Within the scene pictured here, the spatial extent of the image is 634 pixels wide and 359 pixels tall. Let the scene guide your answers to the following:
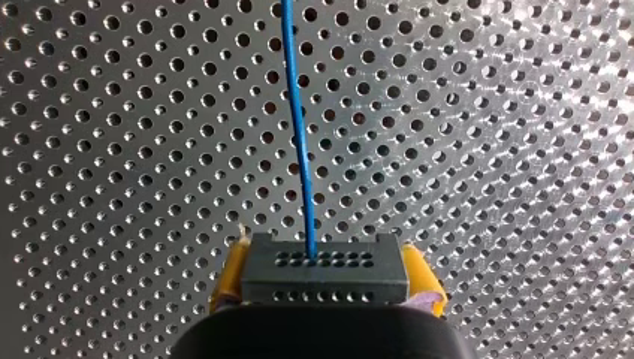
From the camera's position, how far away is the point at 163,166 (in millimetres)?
314

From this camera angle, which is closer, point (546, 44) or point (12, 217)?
point (546, 44)

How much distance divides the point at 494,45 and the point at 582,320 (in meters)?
0.236

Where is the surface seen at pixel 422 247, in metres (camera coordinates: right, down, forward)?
(0.078, 0.042, 0.339)

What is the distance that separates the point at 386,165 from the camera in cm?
31.6

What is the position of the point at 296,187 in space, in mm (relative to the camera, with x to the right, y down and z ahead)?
(-16, -3, 319)

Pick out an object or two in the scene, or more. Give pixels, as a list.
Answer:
- connector (322, 278)

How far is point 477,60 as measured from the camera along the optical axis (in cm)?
29.4

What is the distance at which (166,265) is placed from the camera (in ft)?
1.101

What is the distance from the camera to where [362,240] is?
33.6 centimetres

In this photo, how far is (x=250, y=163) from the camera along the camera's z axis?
1.022 ft

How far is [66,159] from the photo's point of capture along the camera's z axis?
307 millimetres

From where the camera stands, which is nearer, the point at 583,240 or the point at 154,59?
the point at 154,59

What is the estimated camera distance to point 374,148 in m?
0.311

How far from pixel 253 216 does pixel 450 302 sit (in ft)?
0.558

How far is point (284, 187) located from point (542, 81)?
187 millimetres

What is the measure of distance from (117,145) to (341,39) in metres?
0.167

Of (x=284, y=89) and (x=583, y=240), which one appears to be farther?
(x=583, y=240)
